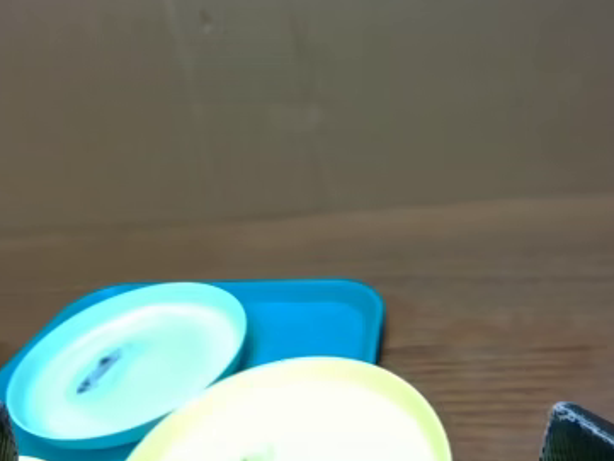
Which of these is closer to the viewer: pixel (184, 293) or pixel (160, 77)? pixel (184, 293)
camera-to-pixel (102, 21) minus camera-to-pixel (250, 419)? Use centimetres. 27.7
What's the depth to pixel (492, 346)? Use centimetres. 38.6
